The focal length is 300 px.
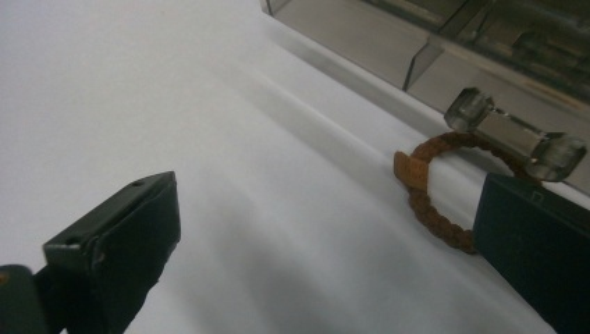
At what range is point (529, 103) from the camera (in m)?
0.081

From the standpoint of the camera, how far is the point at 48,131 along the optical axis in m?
0.165

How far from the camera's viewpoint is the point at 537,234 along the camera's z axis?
2.72 inches

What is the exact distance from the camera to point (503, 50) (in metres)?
0.147

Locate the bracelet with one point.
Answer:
(426, 202)

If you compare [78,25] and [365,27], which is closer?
[365,27]

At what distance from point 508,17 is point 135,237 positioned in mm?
171

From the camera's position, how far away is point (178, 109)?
0.163 meters

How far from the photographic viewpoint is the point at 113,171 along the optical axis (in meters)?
0.149

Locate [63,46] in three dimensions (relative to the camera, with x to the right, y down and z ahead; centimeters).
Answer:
(-15.1, -7.9, 19.7)

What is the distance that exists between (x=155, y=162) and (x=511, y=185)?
14.4 centimetres

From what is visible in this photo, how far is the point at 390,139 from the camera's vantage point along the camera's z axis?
14.2 cm

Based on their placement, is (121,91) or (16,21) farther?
(16,21)

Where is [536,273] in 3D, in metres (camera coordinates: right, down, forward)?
(0.056, 0.025, 0.070)

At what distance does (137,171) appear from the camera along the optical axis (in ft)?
0.484

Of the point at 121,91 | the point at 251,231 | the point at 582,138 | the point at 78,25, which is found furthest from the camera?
the point at 78,25

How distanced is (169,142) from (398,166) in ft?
0.364

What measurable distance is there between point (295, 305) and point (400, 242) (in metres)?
0.047
